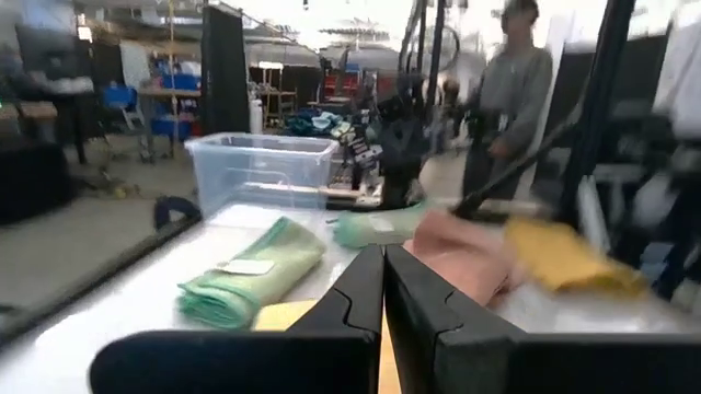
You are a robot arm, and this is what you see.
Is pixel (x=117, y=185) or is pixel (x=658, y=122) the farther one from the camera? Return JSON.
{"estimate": "pixel (x=117, y=185)"}
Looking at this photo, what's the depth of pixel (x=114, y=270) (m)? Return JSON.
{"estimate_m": 0.47}
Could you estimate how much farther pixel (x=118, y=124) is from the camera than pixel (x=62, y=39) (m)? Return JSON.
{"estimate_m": 0.93}
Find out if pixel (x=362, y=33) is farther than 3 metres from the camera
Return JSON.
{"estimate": true}
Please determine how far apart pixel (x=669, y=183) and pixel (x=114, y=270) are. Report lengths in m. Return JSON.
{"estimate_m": 0.96}
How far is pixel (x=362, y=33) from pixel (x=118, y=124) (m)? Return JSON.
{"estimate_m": 3.49}
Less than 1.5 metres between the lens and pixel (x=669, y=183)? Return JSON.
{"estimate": true}
